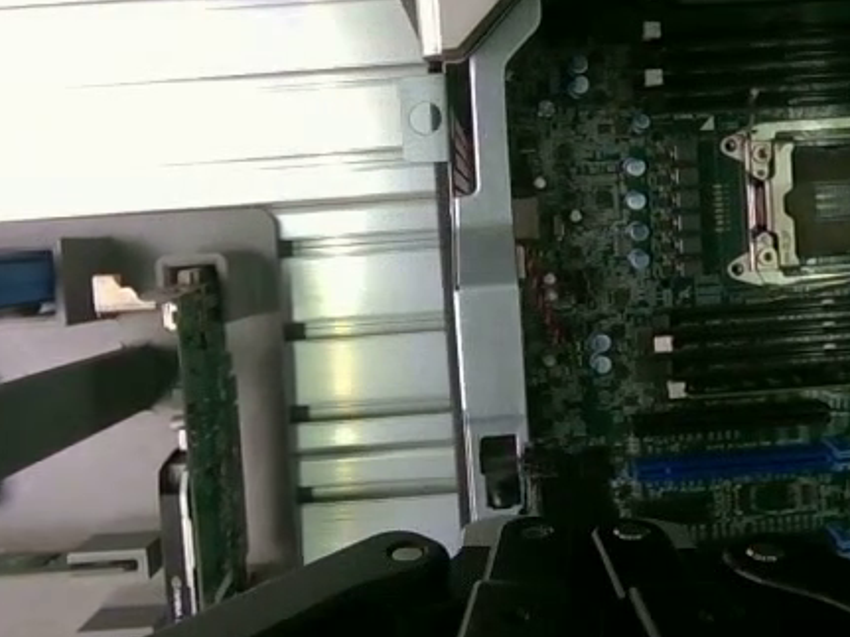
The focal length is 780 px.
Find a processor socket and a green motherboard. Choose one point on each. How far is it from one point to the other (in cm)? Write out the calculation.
Processor socket: pixel (833, 186), depth ≈ 35.1 cm
Green motherboard: pixel (829, 249), depth ≈ 35.1 cm
Gap across the image ≈ 2.9 cm
Depth gap = 35.1 − 35.1 = 0.0 cm
Straight-line distance = √(gap across the image² + depth gap²) = √(2.9² + 0.0²) = 2.9 cm
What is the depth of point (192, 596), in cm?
29.2
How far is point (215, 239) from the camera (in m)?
0.37
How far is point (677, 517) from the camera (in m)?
0.35
